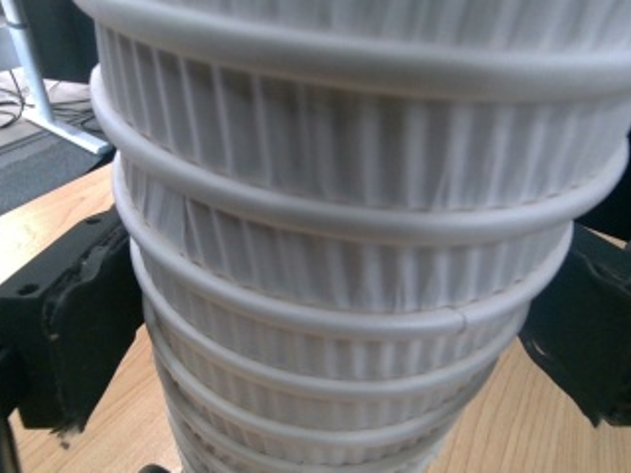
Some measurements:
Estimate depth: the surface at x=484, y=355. approximately 7.2cm
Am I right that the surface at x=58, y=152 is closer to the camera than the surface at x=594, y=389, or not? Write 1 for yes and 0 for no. 0
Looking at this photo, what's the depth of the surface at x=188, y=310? approximately 6.8cm
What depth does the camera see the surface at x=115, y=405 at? approximately 24.7cm
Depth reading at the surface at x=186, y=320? approximately 7.0cm
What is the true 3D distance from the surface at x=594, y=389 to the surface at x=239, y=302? approximately 6.6cm
